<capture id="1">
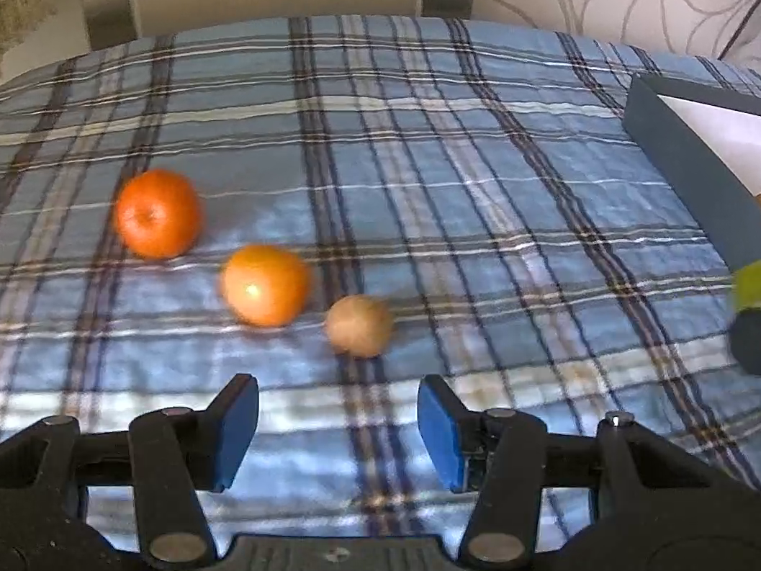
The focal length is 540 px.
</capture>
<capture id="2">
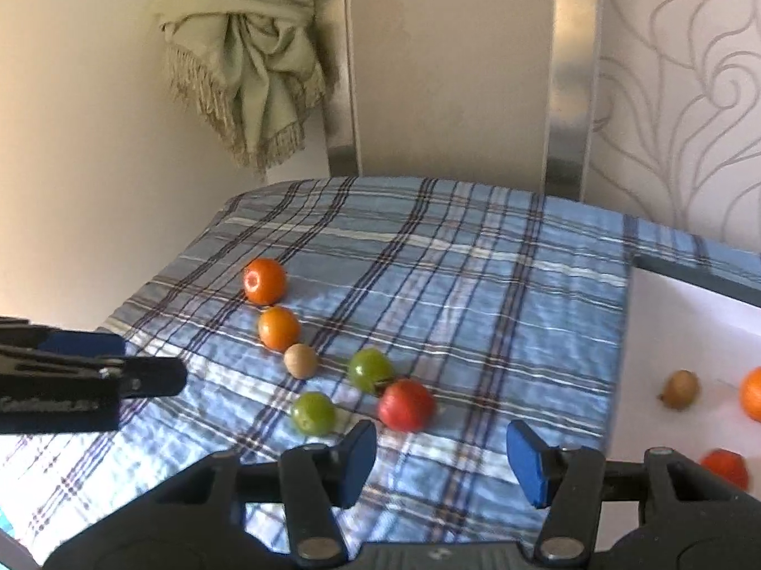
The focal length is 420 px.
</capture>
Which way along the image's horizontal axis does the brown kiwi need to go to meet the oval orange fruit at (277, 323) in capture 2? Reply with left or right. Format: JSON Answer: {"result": "left"}
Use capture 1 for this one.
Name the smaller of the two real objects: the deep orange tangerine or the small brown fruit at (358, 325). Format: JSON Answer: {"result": "small brown fruit"}
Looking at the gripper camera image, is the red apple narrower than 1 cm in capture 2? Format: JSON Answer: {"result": false}
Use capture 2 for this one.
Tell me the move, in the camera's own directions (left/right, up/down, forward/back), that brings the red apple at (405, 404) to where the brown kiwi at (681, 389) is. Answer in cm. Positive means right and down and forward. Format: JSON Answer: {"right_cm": 16.7, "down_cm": -0.3, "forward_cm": 0.2}
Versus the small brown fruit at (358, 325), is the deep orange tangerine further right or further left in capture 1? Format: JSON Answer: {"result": "left"}
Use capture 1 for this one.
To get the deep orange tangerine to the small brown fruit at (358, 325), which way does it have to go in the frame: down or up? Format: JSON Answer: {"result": "down"}
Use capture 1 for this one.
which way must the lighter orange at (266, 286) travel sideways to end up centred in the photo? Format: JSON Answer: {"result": "right"}
